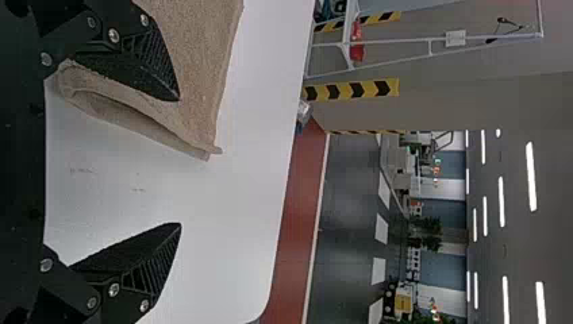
Ranking the surface at (208, 219) and the surface at (399, 303) by depth, the farther comes out as the surface at (399, 303).
Measured from the camera, the surface at (314, 31) is 8 feet away.
The distance from the surface at (399, 303) to the towel located at (196, 61) is 28 feet.
A string stretched from the surface at (314, 31) to the surface at (208, 219) would measure 8 feet.
In camera coordinates, the towel located at (196, 61) has a depth of 1 foot.
Seen from the camera, of the surface at (425, 293) and the surface at (345, 31) the further one is the surface at (425, 293).
For the surface at (397, 41) versus the surface at (339, 300), the deeper object is the surface at (339, 300).
The segment joining the surface at (339, 300) and the surface at (345, 31) has a length of 11 feet.
